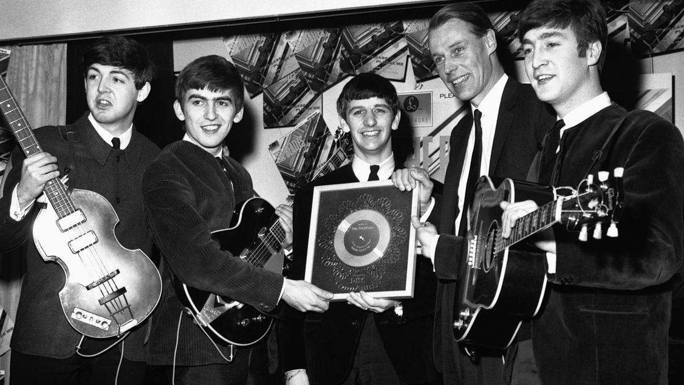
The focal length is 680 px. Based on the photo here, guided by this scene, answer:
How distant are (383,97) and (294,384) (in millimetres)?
1493

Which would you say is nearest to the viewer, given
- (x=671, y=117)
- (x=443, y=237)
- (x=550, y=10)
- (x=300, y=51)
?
(x=550, y=10)

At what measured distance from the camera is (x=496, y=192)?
8.04 ft

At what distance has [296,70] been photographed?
4.85m

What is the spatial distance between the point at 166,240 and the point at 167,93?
7.01 feet

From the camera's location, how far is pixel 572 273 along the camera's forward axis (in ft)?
6.87

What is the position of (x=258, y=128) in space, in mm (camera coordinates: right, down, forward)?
(-607, -468, 4934)

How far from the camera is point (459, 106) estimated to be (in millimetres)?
4534

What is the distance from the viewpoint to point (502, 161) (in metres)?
2.91

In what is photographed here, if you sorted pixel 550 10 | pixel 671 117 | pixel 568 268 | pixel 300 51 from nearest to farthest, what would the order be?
pixel 568 268 → pixel 550 10 → pixel 671 117 → pixel 300 51

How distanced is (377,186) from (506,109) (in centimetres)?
69

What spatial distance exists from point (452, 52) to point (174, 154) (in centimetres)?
140

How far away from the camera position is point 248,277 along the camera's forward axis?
3038mm

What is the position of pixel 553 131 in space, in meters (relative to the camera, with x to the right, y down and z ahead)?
(0.77, -0.22, 2.49)

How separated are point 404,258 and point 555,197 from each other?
110 cm

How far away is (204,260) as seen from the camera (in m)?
2.99

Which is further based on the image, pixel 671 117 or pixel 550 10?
pixel 671 117

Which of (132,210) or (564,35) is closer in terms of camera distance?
(564,35)

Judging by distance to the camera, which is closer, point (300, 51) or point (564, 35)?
point (564, 35)

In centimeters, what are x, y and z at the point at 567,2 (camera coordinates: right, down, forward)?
(82, -70, 249)

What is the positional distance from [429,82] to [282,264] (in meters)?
1.83

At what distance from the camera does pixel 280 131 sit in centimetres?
488

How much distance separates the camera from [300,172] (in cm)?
483
